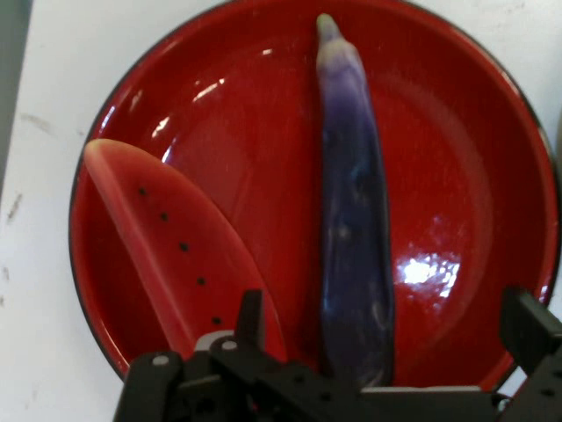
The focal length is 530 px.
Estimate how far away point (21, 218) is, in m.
0.319
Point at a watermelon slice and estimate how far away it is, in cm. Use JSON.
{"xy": [168, 237], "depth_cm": 23.7}
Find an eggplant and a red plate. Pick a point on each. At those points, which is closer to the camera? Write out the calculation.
Eggplant: at (351, 203), depth ≈ 25.6 cm
Red plate: at (457, 176), depth ≈ 28.5 cm
Compare the depths: 25.6 < 28.5
Closer: eggplant
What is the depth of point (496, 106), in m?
0.265
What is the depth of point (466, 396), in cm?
10.4
